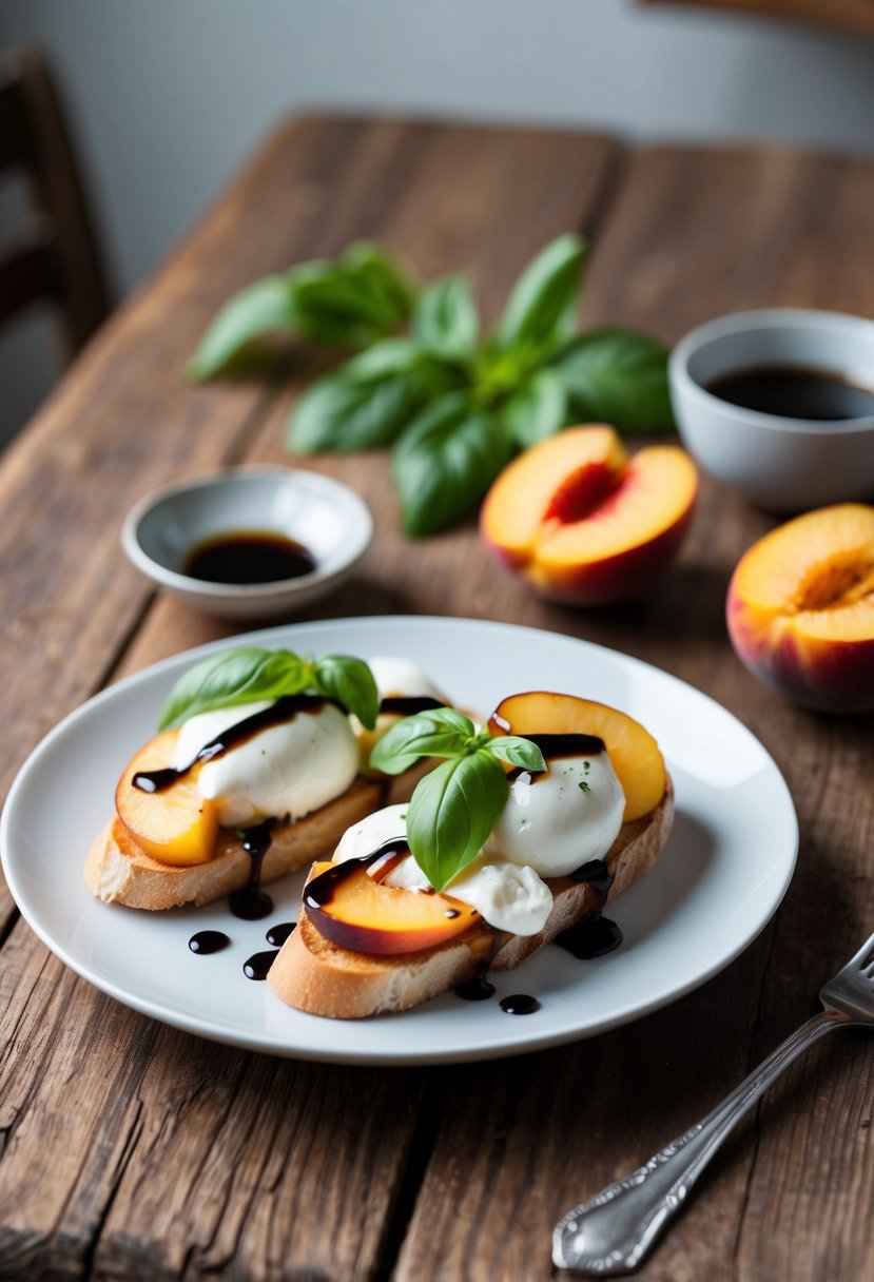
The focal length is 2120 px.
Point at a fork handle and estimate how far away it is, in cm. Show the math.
Position in the image: (667, 1174)
Endpoints: (560, 1267), (834, 1010)
Span in pixels = √((834 − 560)² + (1267 − 1010)²) = 376 px
Actual span ≈ 9.1 cm
Depth = focal length × actual span / span in pixels = 2120 × 9.1 / 376 = 51.3 cm
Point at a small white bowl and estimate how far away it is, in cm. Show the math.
Position in the image: (250, 511)
Endpoints: (122, 540), (370, 529)
Span in pixels = √((370 − 122)² + (540 − 529)²) = 248 px
Actual span ≈ 8.9 cm
Depth = focal length × actual span / span in pixels = 2120 × 8.9 / 248 = 76.1 cm
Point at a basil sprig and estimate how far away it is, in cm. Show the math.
Position in the image: (483, 389)
Endpoints: (295, 450), (648, 338)
Span in pixels = √((648 − 295)² + (450 − 338)²) = 370 px
Actual span ≈ 14.4 cm
Depth = focal length × actual span / span in pixels = 2120 × 14.4 / 370 = 82.5 cm
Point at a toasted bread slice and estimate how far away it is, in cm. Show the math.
Position in the image: (459, 956)
Endpoints: (290, 1003), (666, 837)
Span in pixels = √((666 − 290)² + (1003 − 837)²) = 411 px
Actual span ≈ 10.5 cm
Depth = focal length × actual span / span in pixels = 2120 × 10.5 / 411 = 54.2 cm
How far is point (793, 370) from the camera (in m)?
0.80
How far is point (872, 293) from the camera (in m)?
0.95
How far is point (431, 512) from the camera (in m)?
0.78
